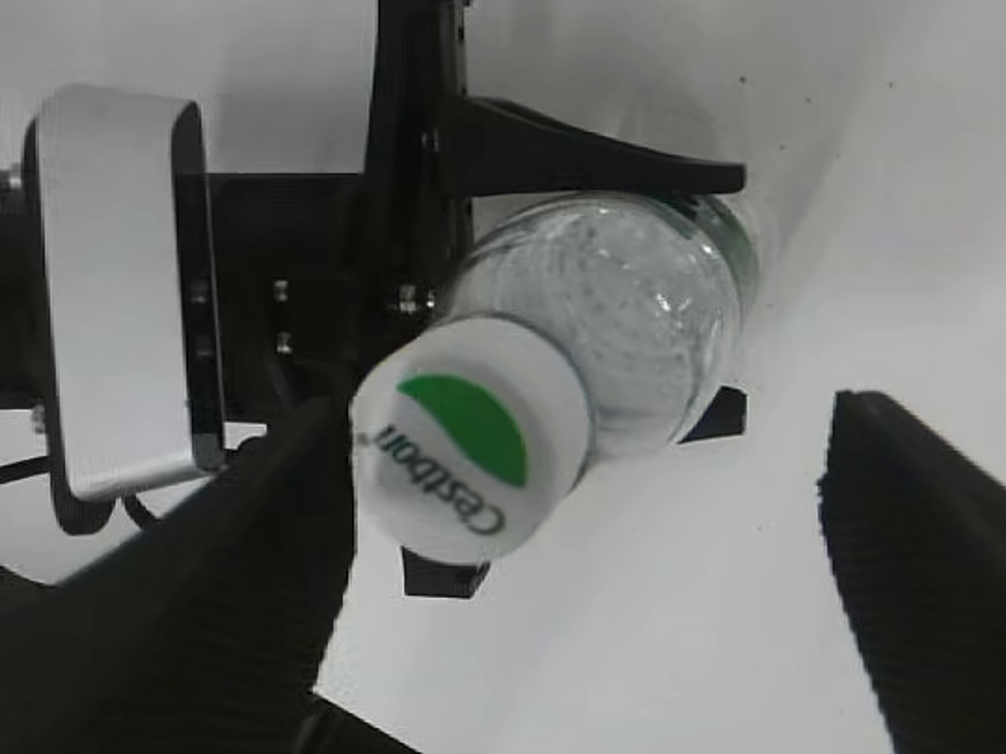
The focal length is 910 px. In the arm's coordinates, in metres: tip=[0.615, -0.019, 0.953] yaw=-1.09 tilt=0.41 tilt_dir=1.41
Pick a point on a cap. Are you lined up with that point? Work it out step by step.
Cap: at (466, 440)
Going straight down, the gripper lands at: (649, 393)
Offset right in the picture: about -0.015 m
Offset up in the picture: about 0.004 m
Picture right, in the arm's axes = (cos(yaw), sin(yaw)) = (cos(-1.09), sin(-1.09)) = (0.462, -0.887)
Picture up, in the arm's axes = (-sin(yaw), cos(yaw)) = (0.887, 0.462)
Move = offset right * picture right + offset up * picture up = -0.015 * (0.462, -0.887) + 0.004 * (0.887, 0.462) = (-0.003, 0.015) m
Goal = tip + move = (0.615, -0.019) + (-0.003, 0.015) = (0.612, -0.004) m
Distance to move = sqrt((-0.003)^2 + 0.015^2) = 0.015 m
Lined up (within 0.02 m)? 0.015 < 0.02, so yes
